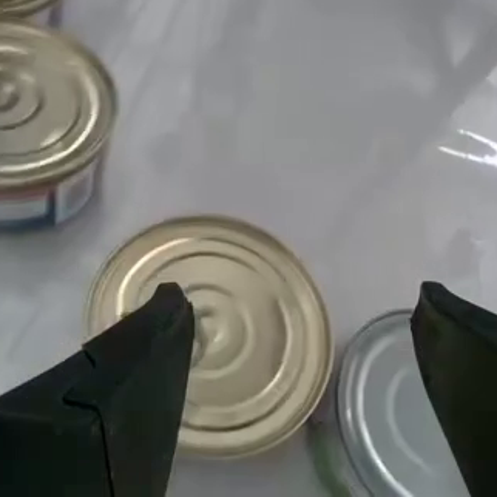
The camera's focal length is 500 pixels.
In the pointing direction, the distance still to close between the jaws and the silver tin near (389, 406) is 5.7 centimetres.
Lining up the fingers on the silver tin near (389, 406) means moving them 4.0 centimetres to the right and 7.3 centimetres down.
